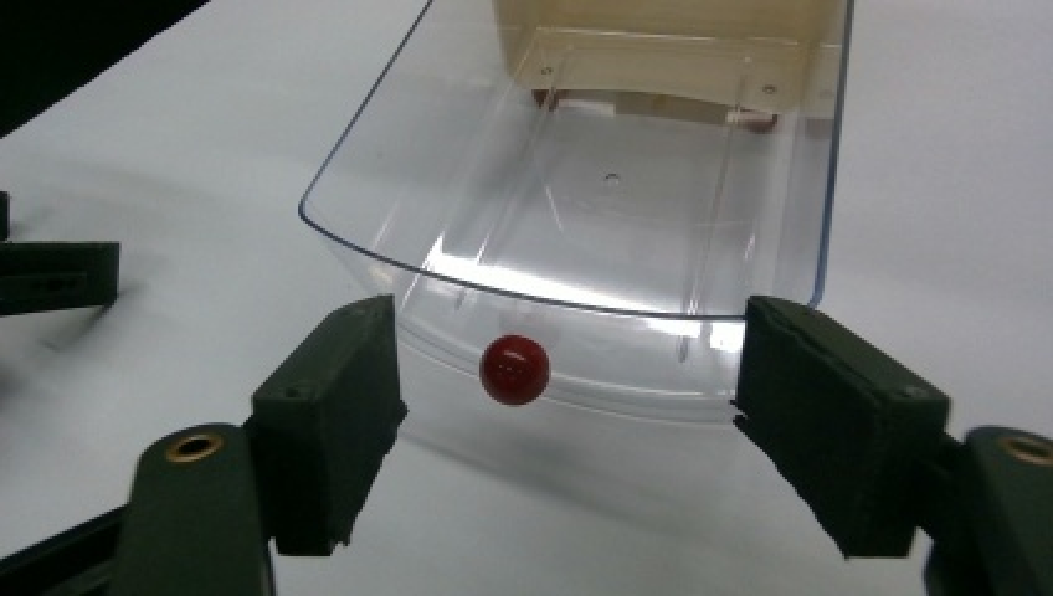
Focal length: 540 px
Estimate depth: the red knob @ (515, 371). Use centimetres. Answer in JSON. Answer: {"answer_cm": 12.5}
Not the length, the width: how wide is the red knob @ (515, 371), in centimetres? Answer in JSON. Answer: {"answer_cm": 1.6}
